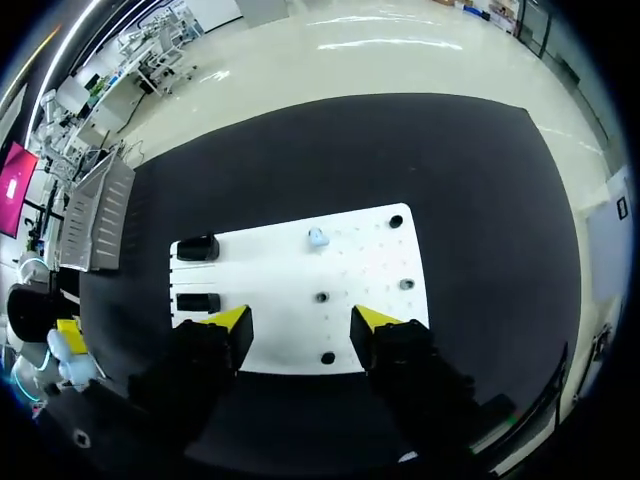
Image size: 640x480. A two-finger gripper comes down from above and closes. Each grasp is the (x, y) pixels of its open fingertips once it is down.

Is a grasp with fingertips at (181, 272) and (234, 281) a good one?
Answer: No

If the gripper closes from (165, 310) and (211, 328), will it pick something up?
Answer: No

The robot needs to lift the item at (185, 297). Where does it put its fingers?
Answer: [[201, 284], [204, 321]]

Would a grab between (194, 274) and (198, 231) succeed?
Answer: Yes

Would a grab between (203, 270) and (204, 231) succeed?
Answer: Yes

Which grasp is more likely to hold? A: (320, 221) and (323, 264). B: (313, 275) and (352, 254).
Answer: A

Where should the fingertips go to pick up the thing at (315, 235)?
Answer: [[306, 252], [336, 232]]

